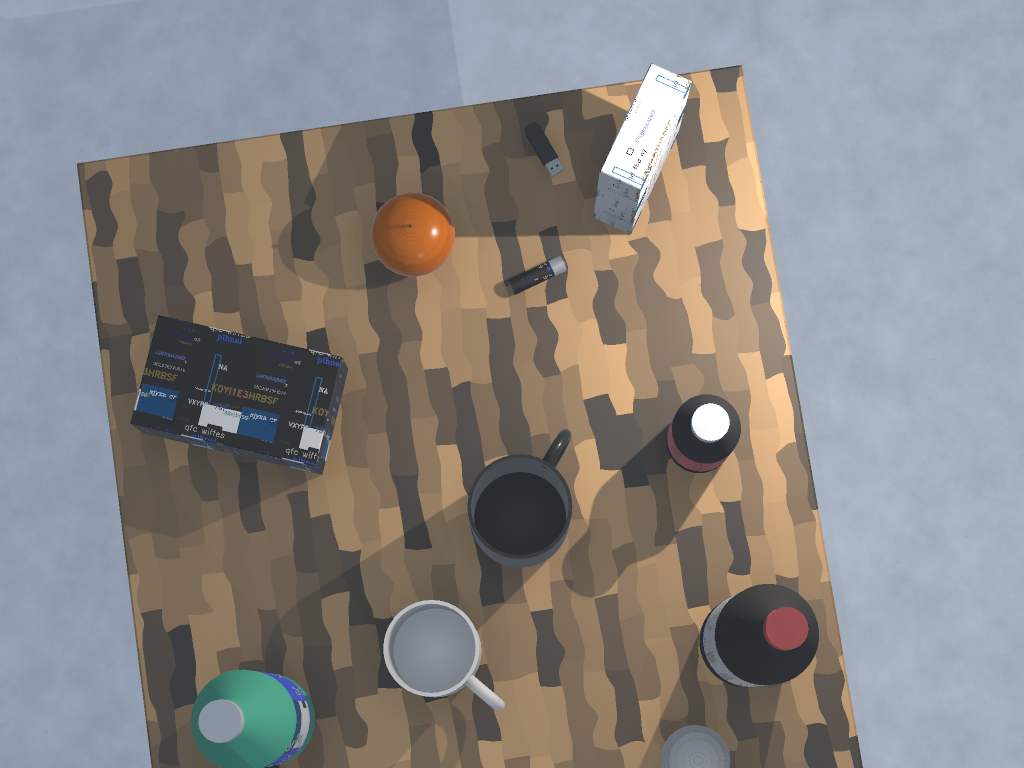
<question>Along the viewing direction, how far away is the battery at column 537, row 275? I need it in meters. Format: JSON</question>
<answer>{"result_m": 1.86}</answer>
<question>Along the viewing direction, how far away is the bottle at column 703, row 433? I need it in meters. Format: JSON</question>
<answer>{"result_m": 1.73}</answer>
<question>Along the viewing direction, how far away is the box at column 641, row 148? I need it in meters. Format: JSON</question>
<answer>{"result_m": 1.72}</answer>
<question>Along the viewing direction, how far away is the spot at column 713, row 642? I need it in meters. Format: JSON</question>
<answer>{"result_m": 1.69}</answer>
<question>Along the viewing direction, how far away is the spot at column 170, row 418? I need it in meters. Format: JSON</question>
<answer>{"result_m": 1.79}</answer>
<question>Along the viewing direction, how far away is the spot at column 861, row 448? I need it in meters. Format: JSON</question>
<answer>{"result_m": 2.79}</answer>
